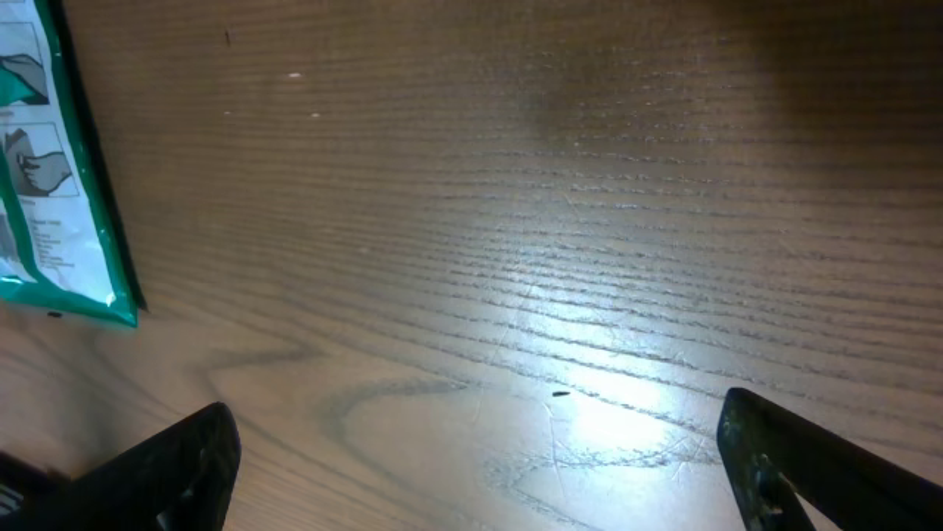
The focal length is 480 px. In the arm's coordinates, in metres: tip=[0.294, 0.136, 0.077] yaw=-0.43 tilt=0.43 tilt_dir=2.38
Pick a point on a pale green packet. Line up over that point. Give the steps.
Pale green packet: pixel (64, 275)
Where the gripper would land: (567, 293)
Offset right in the picture ≈ -0.296 m
Offset up in the picture ≈ -0.028 m (measured in the arm's xy plane; from this camera angle, the point appears above the landing spot)
Picture right, in the arm's axes = (cos(yaw), sin(yaw)) = (cos(-0.43), sin(-0.43)) = (0.909, -0.417)
Picture up, in the arm's axes = (-sin(yaw), cos(yaw)) = (0.417, 0.909)
Move = offset right × picture right + offset up × picture up = -0.296 × (0.909, -0.417) + (-0.028) × (0.417, 0.909) = (-0.281, 0.098) m
New position = tip + move = (0.294, 0.136) + (-0.281, 0.098) = (0.013, 0.234) m
Length of the move = √((-0.281)² + 0.098²) = 0.298 m
Already lined up (within 0.02 m)? 0.298 ≥ 0.02, so no
